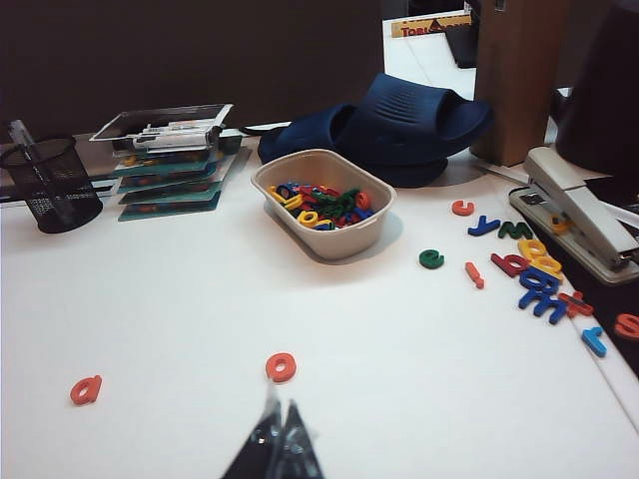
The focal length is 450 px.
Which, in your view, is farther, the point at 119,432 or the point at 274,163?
the point at 274,163

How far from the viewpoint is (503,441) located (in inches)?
11.62

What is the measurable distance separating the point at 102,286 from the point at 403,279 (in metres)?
0.32

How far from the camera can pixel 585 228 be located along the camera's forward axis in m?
0.41

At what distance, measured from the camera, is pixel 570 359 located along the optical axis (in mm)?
339

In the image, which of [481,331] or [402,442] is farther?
[481,331]

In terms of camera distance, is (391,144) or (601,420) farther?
(391,144)

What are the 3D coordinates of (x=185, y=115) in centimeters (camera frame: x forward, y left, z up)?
(65.9, 20.2, 17.8)

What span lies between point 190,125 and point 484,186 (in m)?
0.40

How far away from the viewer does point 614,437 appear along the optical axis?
0.944 feet

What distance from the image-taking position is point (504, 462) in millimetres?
284

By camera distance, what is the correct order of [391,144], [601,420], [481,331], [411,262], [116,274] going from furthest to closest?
[391,144] → [116,274] → [411,262] → [481,331] → [601,420]

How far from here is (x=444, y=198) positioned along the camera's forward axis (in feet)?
1.77

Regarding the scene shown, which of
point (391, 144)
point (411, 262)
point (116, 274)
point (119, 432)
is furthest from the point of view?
point (391, 144)

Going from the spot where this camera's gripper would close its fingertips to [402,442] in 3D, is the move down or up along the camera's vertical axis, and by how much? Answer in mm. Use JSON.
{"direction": "down", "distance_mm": 99}

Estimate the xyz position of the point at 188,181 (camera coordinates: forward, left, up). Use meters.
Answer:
(0.600, 0.181, 0.075)

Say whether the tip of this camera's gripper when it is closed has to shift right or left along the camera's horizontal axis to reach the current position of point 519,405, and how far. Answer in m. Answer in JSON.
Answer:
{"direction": "right", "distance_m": 0.143}

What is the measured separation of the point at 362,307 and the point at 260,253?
0.474ft

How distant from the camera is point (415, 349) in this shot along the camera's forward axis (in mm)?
365

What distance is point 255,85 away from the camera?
0.71m

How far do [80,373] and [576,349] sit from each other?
40.4 cm

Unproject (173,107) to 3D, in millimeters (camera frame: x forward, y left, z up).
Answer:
(722, 241, 207)

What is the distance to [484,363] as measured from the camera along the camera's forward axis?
1.135ft

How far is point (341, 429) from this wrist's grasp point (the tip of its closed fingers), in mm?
242

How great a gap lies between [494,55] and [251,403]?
0.45m

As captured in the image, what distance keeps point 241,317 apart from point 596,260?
323mm

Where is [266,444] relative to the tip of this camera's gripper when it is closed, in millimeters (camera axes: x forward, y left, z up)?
(-14, 2, 0)
